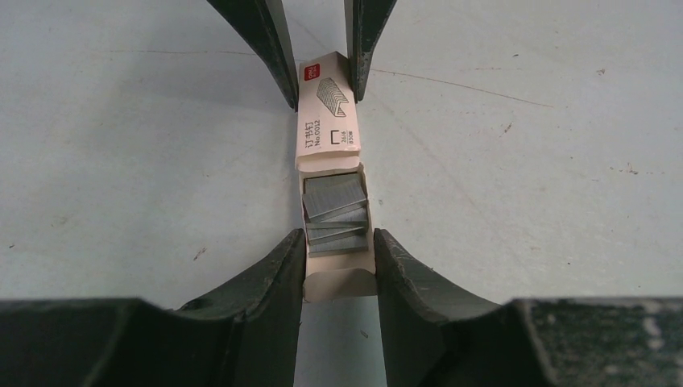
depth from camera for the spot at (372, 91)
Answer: 19.0 centimeters
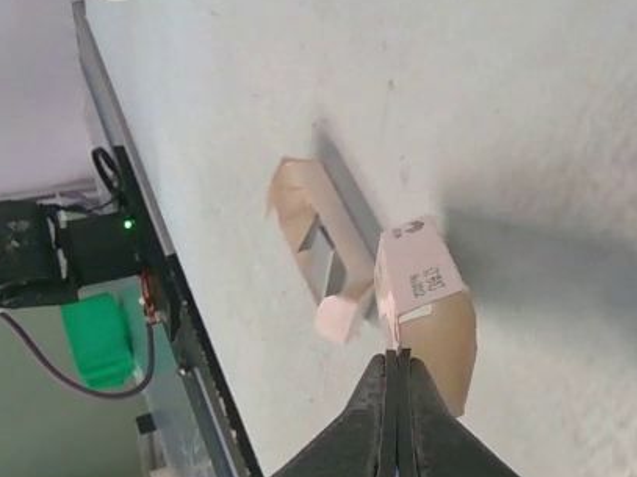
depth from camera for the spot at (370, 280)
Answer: 22.0 centimeters
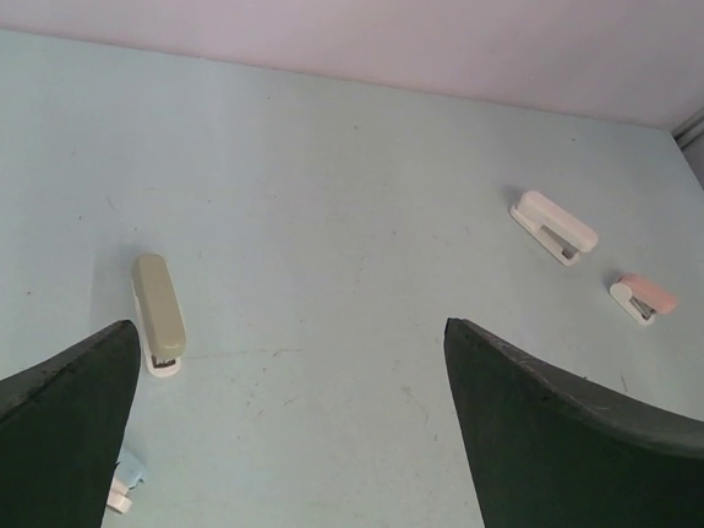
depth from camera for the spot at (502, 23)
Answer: 70.1 centimeters
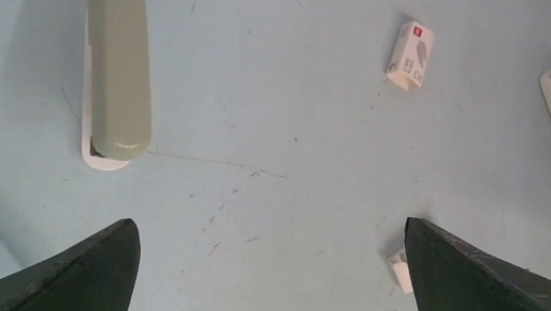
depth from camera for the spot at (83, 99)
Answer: 28.6 centimeters
